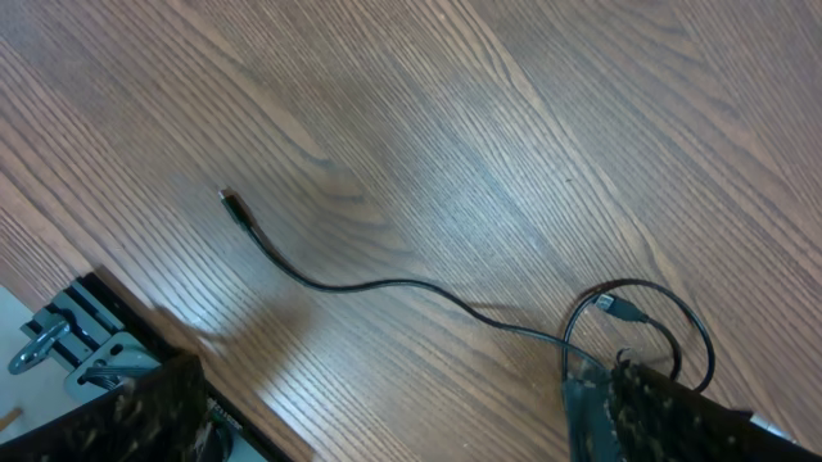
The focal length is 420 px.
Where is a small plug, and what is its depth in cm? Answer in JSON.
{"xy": [614, 306], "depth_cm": 36.2}
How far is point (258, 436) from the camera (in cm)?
36.1
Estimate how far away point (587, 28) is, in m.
0.329
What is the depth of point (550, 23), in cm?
32.7
